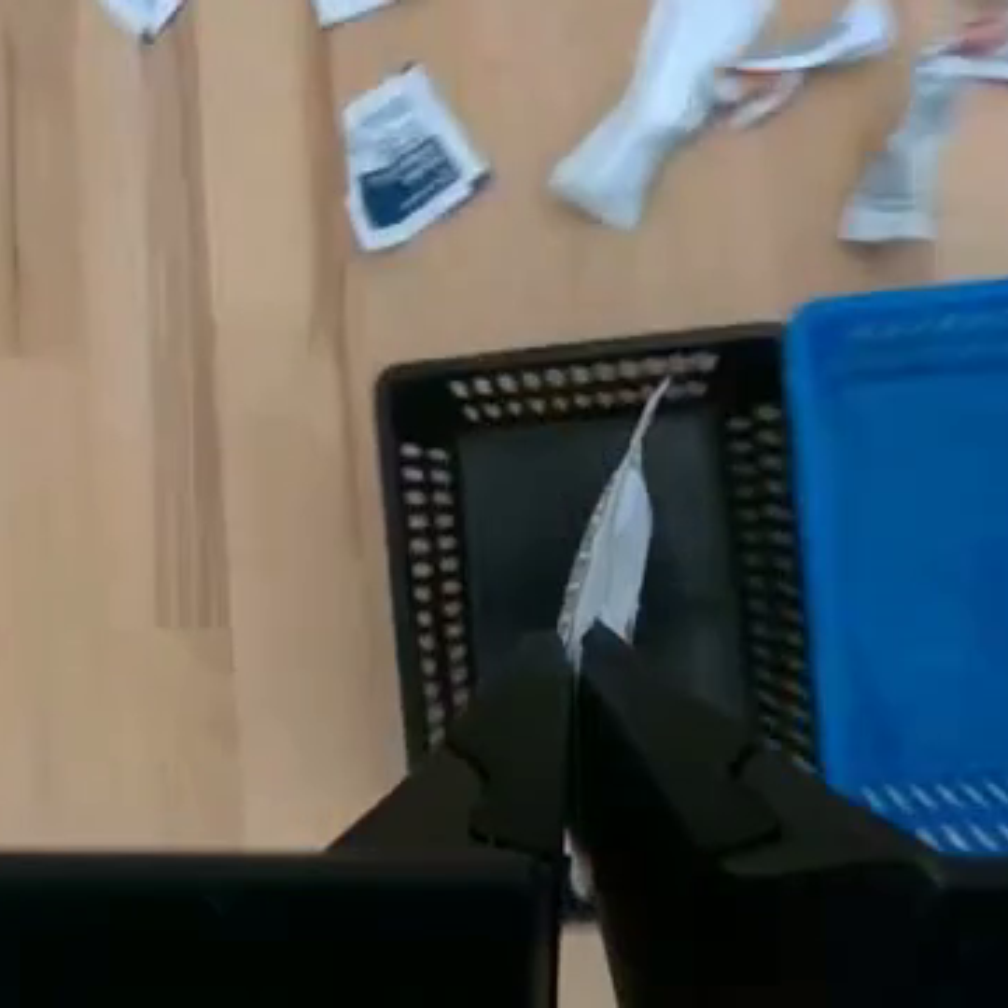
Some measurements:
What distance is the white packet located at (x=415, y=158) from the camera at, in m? about 0.298 metres
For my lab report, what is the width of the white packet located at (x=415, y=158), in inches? about 1.6 inches
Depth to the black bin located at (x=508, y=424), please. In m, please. about 0.283 metres
